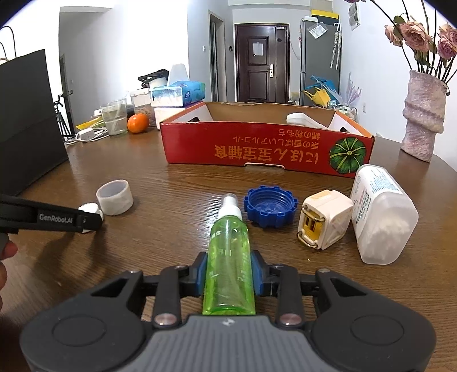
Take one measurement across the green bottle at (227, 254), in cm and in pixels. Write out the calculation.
True size: about 2.7 cm
Opposite edges: (207, 254), (250, 254)
Size in the image = 250 - 207 = 43 px
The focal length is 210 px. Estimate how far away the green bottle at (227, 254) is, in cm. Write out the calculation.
Depth = focal length * true size / size in the image = 210 * 2.7 / 43 = 13.2 cm
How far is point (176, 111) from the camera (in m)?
0.498
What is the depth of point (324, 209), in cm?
16.4
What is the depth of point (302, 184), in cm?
27.7
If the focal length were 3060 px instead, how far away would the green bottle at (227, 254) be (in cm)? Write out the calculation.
Depth = focal length * true size / size in the image = 3060 * 2.7 / 43 = 192.1 cm
